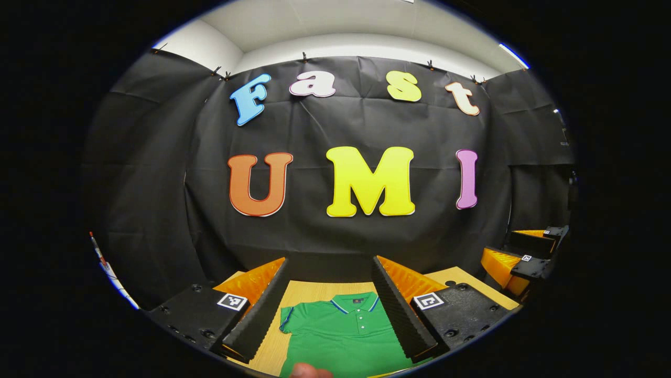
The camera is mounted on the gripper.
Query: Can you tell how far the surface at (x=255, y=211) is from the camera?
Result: Estimated at 60 centimeters.
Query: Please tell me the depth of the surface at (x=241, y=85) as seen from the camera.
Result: I'd estimate 64 centimeters.
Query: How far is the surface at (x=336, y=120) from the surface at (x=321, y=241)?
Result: Roughly 53 centimeters.
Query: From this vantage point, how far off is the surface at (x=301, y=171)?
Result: Around 61 centimeters.
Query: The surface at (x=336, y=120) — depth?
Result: It's about 61 centimeters away.
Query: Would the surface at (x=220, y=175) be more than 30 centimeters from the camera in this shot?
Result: Yep.
